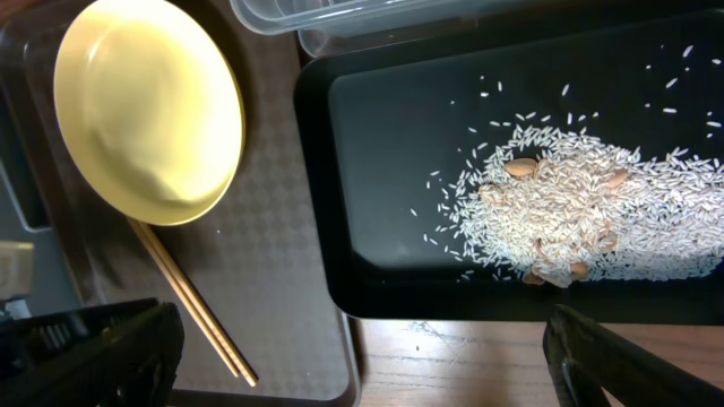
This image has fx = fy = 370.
Tell me the distance from the camera to the spot at [221, 145]. Answer: 12.1 inches
Depth to the spot at [619, 32], please. Answer: 8.5 inches
Of the spot at [554, 305] and the spot at [393, 259], which lies nearer to the camera? Answer: the spot at [554, 305]
